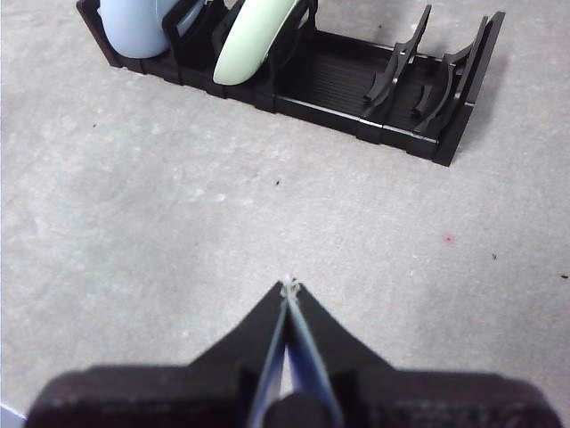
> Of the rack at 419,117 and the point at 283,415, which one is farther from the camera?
The rack at 419,117.
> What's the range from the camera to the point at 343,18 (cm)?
Approximately 49.0 cm.
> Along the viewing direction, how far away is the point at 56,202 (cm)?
Approximately 39.1 cm.
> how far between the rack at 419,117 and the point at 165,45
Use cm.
Approximately 27.2 cm.
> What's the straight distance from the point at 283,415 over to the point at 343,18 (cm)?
Approximately 50.6 cm.
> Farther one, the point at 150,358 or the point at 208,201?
The point at 208,201.
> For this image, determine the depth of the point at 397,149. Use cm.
Approximately 38.9 cm.
